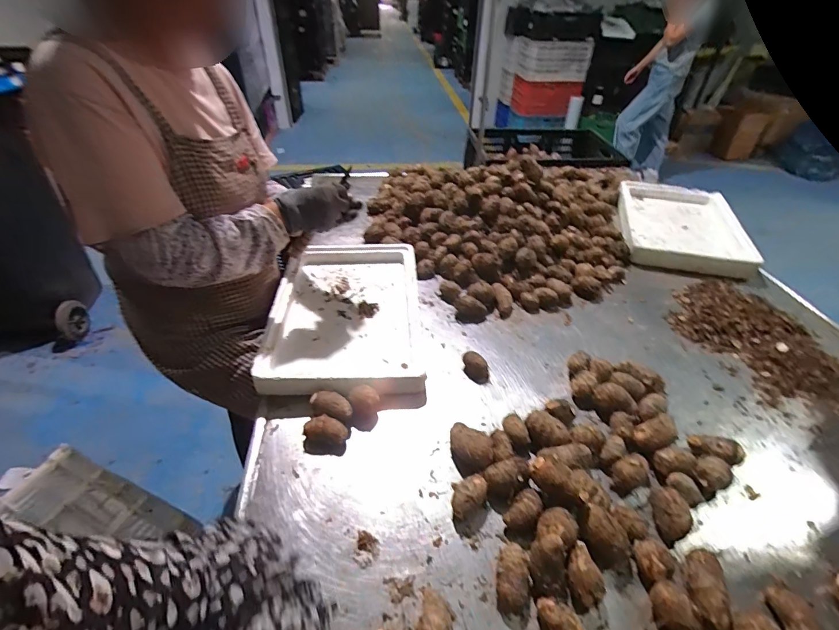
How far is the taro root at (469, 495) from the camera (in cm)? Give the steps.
Edge pixels: (465, 477), (465, 520)
True size ≈ 6.0 cm
Size in pixels = 520 − 477 = 43 px
Focal length ≈ 400 px
Depth = focal length × true size ÷ size in pixels = 400 × 6.0 ÷ 43 = 55.8 cm
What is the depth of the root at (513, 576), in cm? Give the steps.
Edge pixels: (513, 542), (513, 617)
True size ≈ 9.1 cm
Size in pixels = 617 − 542 = 75 px
Depth = focal length × true size ÷ size in pixels = 400 × 9.1 ÷ 75 = 48.5 cm
